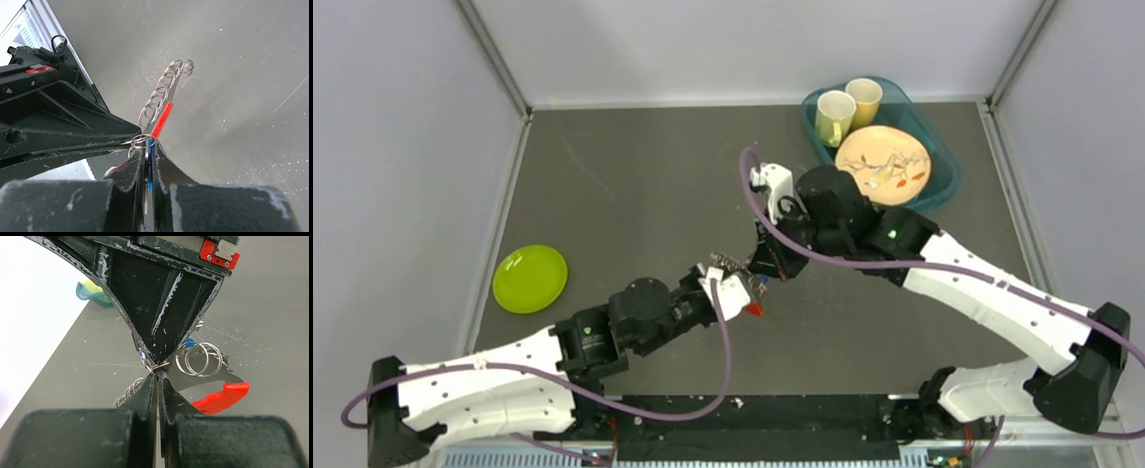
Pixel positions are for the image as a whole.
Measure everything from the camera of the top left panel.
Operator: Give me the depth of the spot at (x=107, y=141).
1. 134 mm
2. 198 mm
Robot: 1
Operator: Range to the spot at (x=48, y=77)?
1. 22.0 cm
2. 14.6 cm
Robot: 2
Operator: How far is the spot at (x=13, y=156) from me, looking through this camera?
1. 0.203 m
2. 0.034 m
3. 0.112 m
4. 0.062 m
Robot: 3
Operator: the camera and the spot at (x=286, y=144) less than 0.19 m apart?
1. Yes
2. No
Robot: 2
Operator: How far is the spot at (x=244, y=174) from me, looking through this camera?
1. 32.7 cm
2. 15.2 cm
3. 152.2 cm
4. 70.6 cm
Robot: 1
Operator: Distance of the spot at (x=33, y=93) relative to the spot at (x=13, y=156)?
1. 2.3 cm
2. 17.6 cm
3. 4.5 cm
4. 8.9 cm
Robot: 3
